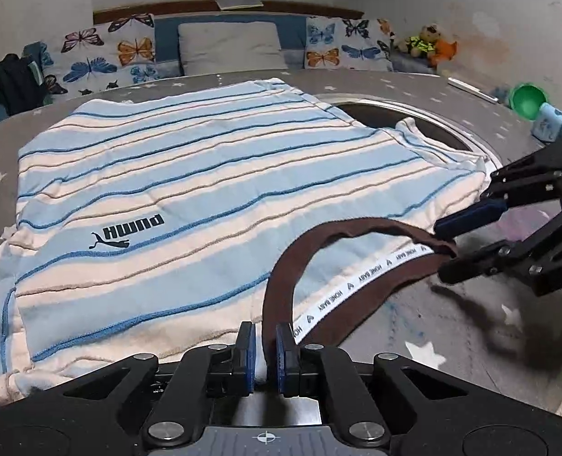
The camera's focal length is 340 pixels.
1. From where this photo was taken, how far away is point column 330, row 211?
Approximately 25.5 centimeters.
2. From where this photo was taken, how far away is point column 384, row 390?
Approximately 7.7 centimeters.
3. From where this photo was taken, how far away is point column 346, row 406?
Approximately 6.5 centimeters.
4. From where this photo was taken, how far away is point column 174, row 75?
Approximately 170.3 centimeters.
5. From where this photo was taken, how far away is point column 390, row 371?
Approximately 7.9 centimeters.
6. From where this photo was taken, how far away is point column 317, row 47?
Approximately 196.9 centimeters.
